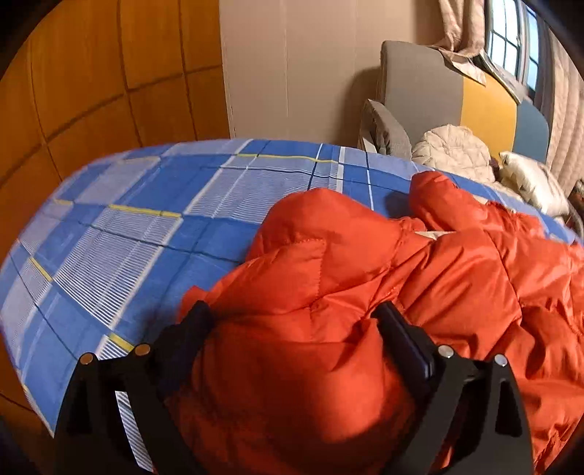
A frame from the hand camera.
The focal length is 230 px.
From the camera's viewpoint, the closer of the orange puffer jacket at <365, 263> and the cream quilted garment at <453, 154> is the orange puffer jacket.
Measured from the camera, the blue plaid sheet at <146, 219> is 24 centimetres away.
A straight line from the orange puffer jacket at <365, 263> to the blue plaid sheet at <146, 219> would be 26 centimetres long.
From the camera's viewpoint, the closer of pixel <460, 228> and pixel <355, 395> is pixel <355, 395>.
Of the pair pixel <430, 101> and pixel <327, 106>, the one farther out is pixel <327, 106>.
